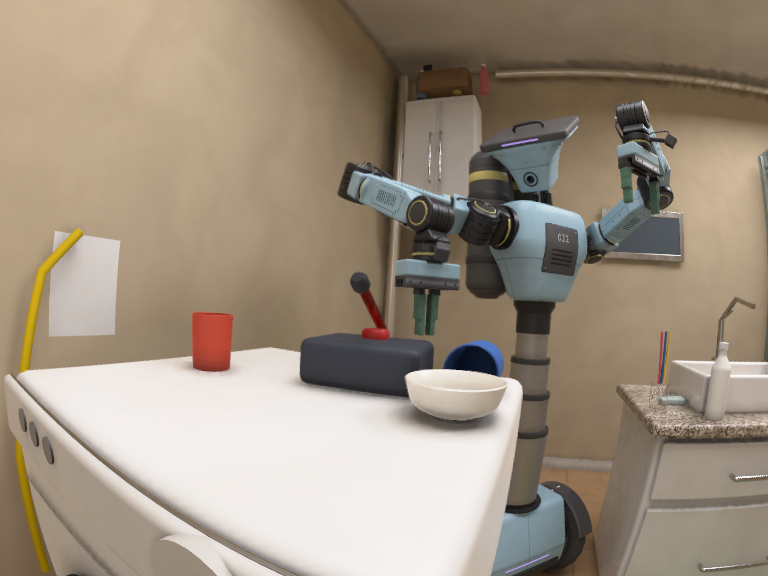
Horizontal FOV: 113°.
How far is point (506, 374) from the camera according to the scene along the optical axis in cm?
225.7

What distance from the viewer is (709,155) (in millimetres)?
1766

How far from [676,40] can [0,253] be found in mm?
3063

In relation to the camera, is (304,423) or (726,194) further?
(726,194)

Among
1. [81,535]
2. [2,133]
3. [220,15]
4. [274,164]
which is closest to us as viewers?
[81,535]

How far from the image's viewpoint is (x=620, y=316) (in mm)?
2001

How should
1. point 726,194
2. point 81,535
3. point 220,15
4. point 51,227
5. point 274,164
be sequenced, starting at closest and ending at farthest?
point 81,535 < point 51,227 < point 220,15 < point 274,164 < point 726,194

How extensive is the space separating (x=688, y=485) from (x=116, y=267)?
1669 millimetres

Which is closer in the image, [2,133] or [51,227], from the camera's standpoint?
[2,133]

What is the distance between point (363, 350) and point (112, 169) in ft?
2.70

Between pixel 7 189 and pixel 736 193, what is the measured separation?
10.684 ft

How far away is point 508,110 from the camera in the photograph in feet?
7.58

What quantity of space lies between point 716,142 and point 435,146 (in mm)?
1885

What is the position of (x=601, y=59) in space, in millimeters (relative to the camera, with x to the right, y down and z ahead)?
(1402, -1473, 1944)

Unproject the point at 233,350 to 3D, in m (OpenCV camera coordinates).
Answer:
(-0.522, 0.217, 1.274)

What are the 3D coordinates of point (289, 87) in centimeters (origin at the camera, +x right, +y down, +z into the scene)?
(-39.4, -83.6, 144.9)

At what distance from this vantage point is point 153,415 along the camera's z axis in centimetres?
33.4

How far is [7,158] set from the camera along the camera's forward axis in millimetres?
530

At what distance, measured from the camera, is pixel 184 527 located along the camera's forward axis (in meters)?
0.17

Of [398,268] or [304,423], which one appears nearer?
[304,423]

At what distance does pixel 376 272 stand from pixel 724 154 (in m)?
2.43

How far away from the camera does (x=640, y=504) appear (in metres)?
0.84

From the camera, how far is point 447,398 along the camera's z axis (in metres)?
0.38
